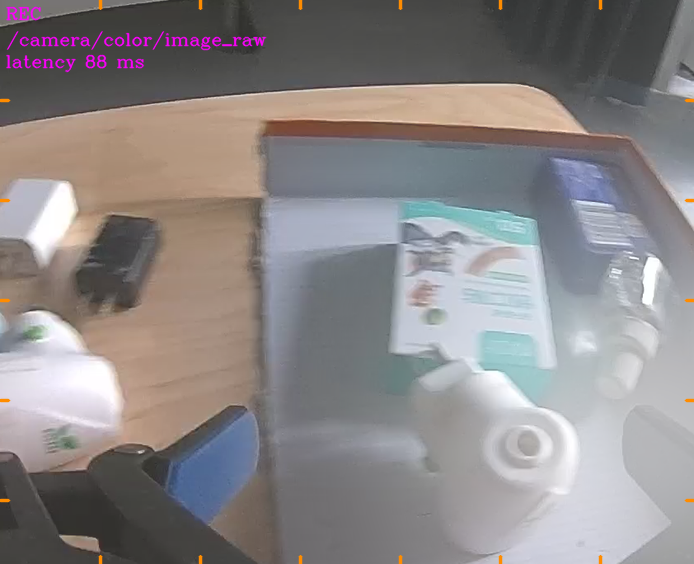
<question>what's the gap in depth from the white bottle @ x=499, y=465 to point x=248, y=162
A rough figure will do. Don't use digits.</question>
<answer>nineteen centimetres</answer>
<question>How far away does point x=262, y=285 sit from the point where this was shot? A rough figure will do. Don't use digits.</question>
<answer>thirty centimetres</answer>
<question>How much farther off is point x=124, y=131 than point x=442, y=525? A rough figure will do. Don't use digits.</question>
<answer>seventeen centimetres</answer>
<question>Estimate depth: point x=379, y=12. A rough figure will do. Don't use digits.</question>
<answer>one hundred forty-two centimetres</answer>
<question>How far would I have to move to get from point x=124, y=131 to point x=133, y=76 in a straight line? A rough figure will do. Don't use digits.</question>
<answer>eighty-seven centimetres</answer>
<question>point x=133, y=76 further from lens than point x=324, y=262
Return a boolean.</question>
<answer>true</answer>
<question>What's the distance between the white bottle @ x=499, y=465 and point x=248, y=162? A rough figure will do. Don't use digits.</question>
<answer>twenty-six centimetres</answer>
